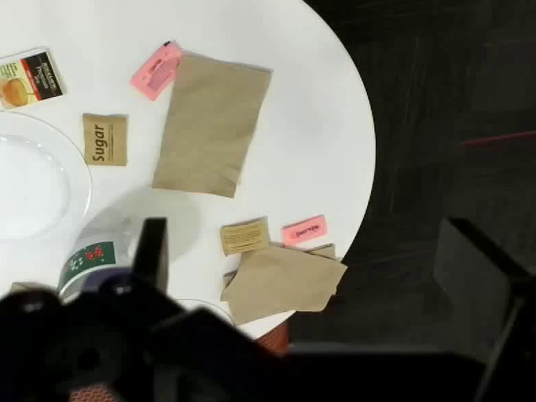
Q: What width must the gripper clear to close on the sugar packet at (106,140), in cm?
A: I'd say 4.7 centimeters.
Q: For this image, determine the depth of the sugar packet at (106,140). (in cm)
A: Looks like 56.2 centimeters.
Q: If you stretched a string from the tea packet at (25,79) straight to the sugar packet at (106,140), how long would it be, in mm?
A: approx 105 millimeters
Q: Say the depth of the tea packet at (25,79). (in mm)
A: I'd estimate 513 millimeters.
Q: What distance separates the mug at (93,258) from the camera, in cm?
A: I'd say 56.2 centimeters.
